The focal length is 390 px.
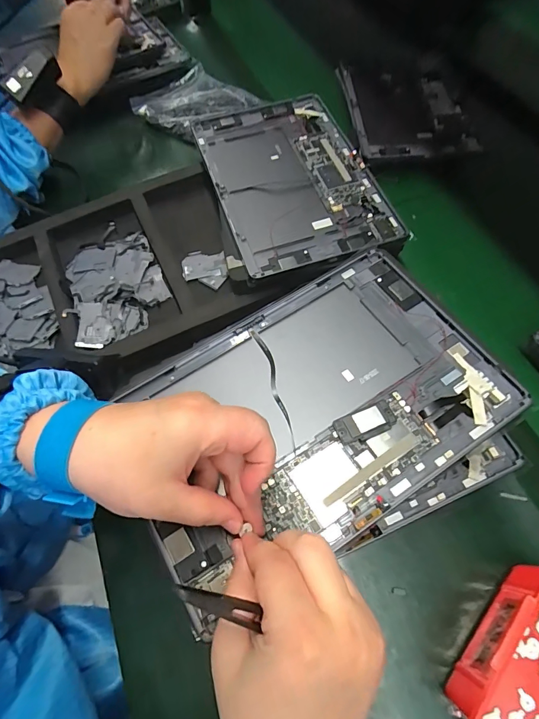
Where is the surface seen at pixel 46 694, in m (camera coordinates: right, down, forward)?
(-0.125, 0.188, 0.218)

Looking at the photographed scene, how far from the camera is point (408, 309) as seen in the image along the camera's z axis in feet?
0.99

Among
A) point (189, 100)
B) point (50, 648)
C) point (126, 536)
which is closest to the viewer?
point (50, 648)

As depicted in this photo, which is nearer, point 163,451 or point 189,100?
point 163,451

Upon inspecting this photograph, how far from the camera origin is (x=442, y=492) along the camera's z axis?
287mm

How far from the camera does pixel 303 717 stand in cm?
15.5

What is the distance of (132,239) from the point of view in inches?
17.47

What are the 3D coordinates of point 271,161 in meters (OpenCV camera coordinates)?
(0.002, -0.227, 0.445)

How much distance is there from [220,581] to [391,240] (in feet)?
1.08

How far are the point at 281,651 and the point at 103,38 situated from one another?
0.62 metres

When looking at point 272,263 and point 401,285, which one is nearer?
point 401,285

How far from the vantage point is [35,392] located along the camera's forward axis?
0.705 ft

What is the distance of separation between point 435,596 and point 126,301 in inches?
15.20

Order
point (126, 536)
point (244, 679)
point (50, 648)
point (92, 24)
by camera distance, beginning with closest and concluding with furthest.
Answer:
point (244, 679)
point (50, 648)
point (126, 536)
point (92, 24)

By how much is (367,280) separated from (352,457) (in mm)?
146

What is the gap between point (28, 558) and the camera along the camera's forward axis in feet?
1.17

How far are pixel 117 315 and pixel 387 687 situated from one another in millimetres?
388

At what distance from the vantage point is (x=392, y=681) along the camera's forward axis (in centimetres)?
28.1

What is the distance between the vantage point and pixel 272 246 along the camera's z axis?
1.260 feet

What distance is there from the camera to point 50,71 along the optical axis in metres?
0.45

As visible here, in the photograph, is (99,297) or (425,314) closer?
(425,314)

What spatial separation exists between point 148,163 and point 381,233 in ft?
1.25

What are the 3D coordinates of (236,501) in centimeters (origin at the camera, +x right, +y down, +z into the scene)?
(-1.9, 8.2, 22.5)
